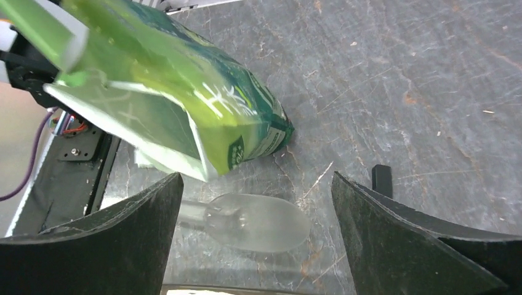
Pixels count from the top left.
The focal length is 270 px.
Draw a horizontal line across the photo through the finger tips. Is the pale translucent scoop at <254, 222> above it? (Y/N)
N
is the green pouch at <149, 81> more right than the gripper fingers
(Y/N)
N
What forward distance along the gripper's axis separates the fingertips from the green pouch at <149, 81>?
around 4.7 cm
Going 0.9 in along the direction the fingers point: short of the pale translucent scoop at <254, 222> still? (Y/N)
Y
